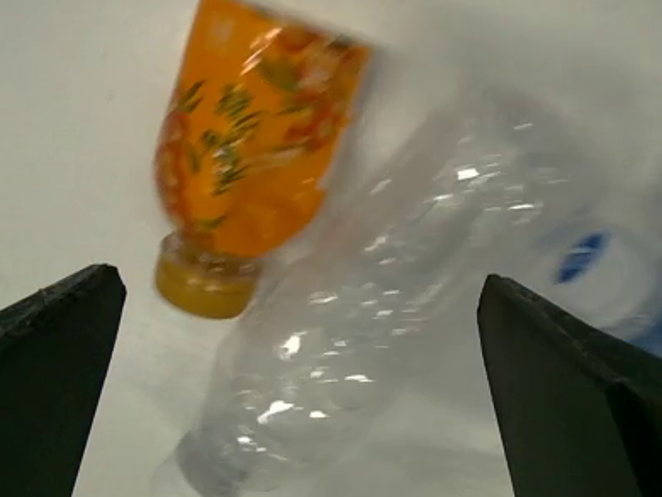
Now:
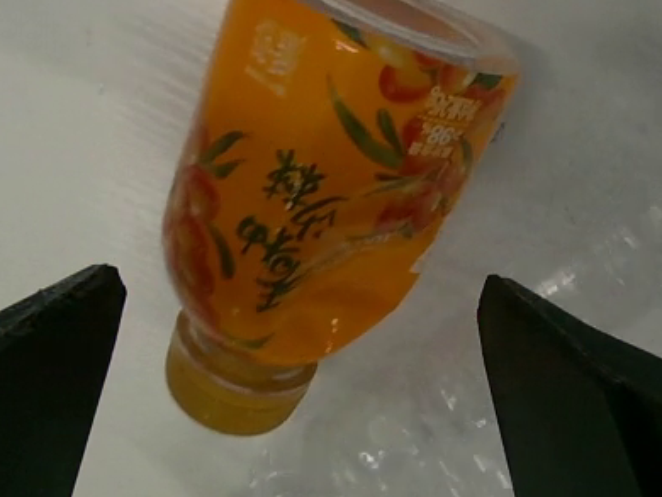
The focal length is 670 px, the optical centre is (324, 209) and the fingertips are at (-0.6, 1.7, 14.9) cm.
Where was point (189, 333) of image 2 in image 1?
[172, 243]
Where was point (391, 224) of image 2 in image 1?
[296, 140]
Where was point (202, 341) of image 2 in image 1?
[182, 241]
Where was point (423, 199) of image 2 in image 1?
[314, 122]
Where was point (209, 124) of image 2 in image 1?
[184, 81]
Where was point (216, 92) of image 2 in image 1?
[188, 60]
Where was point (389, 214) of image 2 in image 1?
[293, 131]
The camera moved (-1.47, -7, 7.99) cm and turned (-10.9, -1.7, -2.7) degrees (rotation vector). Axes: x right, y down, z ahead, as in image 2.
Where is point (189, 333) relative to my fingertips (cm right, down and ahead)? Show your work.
Same point in image 1: (172, 243)
Lens distortion: small
With the camera's turn undone = (172, 243) rotated by (10.9, 1.7, 2.7) degrees = (193, 108)
Shift in y = 108 - 333 = -225 px
Pixels from centre = 108 - 209 = -101 px
Depth = (focal length * move down - pixels from centre * move ahead) / shift = (670 * (-7) - (-101) * 7.99) / (-225) = (-4690 - (-806.99)) / (-225) = -3883.01 / (-225) = 17.3 cm
Right of the camera = (x - centre x) * depth / focal length = (189 - 324) * 17.3 / 670 = -3.5 cm
Down from the camera = (y - centre y) * depth / focal length = (333 - 209) * 17.3 / 670 = 3.2 cm
Offset = (right, down, depth) - fingertips = (-3.5, 3.2, 17.3) - (-0.6, 1.7, 14.9) = (-2.9, 1.5, 2.4) cm
Would closing now pinch that exact spot? no
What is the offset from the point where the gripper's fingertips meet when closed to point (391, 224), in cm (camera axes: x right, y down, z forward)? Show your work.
Same point in image 1: (296, 140)
Lens distortion: small
With the camera's turn undone = (296, 140) rotated by (10.9, 1.7, 2.7) degrees = (322, 6)
Shift in y = 6 - 224 = -218 px
Pixels from centre = 6 - 209 = -203 px
Depth = (focal length * move down - pixels from centre * move ahead) / shift = (670 * (-7) - (-203) * 7.99) / (-218) = (-4690 - (-1621.97)) / (-218) = -3068.03 / (-218) = 14.1 cm
Right of the camera = (x - centre x) * depth / focal length = (391 - 324) * 14.1 / 670 = 1.4 cm
Down from the camera = (y - centre y) * depth / focal length = (224 - 209) * 14.1 / 670 = 0.3 cm
Offset = (right, down, depth) - fingertips = (1.4, 0.3, 14.1) - (-0.6, 1.7, 14.9) = (2.0, -1.4, -0.8) cm
Would closing now pinch that exact spot? maybe
